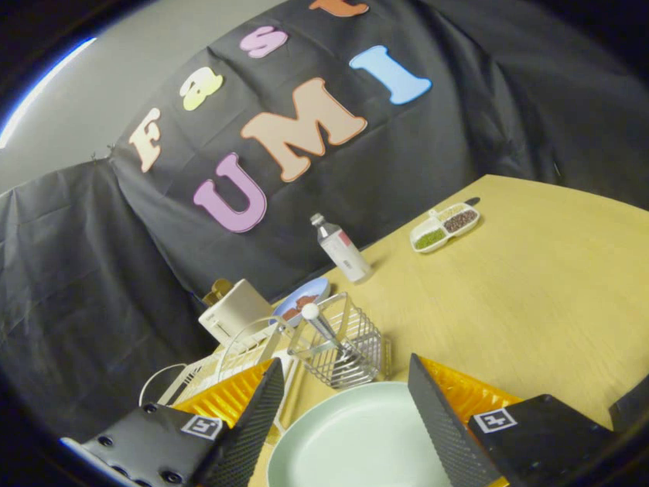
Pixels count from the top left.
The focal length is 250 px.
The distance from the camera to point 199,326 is 1009 millimetres.
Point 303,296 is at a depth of 695 millimetres.
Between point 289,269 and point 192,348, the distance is 602 millimetres.
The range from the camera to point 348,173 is 825 millimetres.
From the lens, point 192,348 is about 909 millimetres away.
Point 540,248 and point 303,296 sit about 591 millimetres from each other.
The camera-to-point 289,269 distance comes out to 1033 millimetres.
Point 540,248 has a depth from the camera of 241 millimetres.
